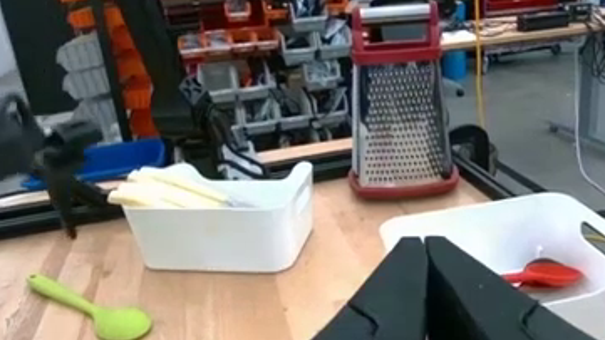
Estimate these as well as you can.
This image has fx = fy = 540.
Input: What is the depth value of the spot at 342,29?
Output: It's about 230.3 cm away.
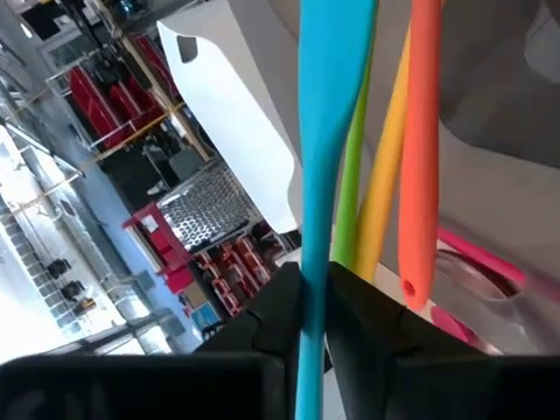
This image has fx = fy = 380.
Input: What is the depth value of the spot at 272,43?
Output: It's about 29.0 cm away.
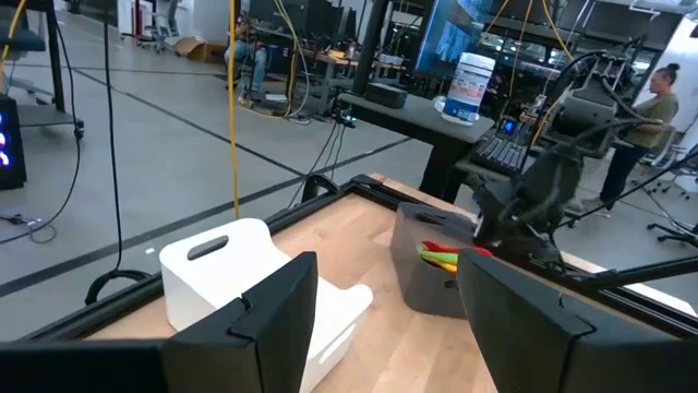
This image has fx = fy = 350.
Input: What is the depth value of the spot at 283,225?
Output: It's about 58.7 cm away.
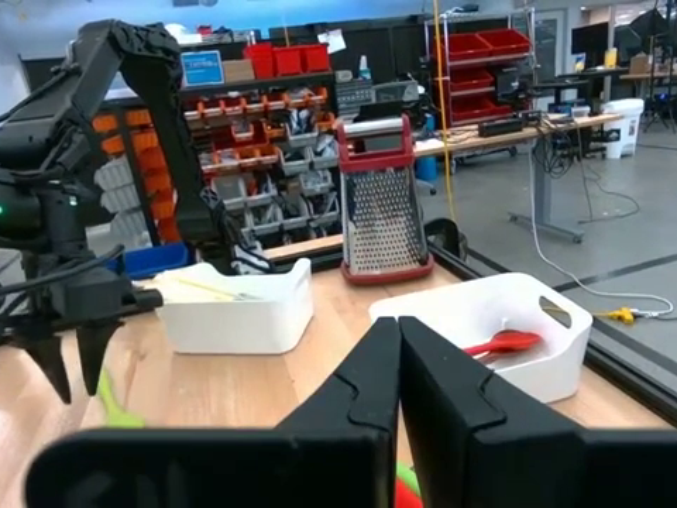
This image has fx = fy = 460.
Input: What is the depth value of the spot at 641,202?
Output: It's about 337.2 cm away.
